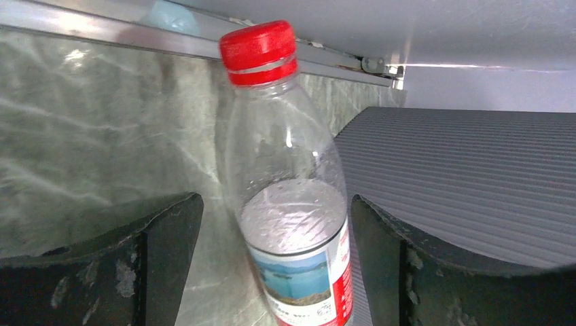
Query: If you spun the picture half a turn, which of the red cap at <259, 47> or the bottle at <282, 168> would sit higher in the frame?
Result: the bottle
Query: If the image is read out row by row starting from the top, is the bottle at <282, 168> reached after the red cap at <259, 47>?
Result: yes
